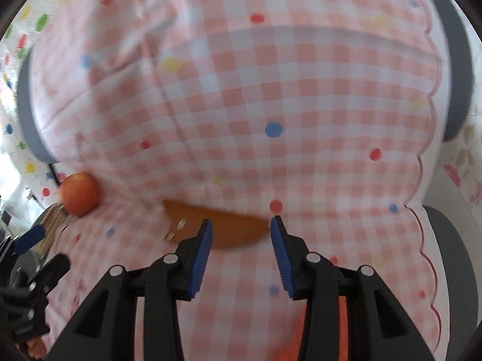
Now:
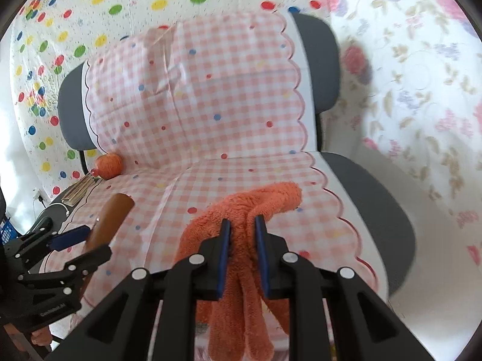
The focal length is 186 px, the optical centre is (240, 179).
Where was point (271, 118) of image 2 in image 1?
[380, 144]
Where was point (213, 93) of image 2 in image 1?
[271, 65]
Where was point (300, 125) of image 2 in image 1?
[419, 164]
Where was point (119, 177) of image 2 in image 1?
[93, 218]
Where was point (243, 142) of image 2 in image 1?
[318, 183]
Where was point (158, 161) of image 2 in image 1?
[145, 200]
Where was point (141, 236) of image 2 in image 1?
out of view
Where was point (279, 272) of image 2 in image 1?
on the gripper
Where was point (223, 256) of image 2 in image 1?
on the gripper
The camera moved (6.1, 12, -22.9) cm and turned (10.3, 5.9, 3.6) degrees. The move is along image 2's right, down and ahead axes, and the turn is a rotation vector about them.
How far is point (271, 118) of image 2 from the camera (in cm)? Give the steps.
Match in image 1: (380, 144)
Lens distortion: too large to triangulate
Depth by eye: about 39.8 cm
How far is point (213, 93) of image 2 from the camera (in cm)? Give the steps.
Match in image 1: (271, 65)
Lens distortion: too large to triangulate
Depth by eye: about 36.2 cm
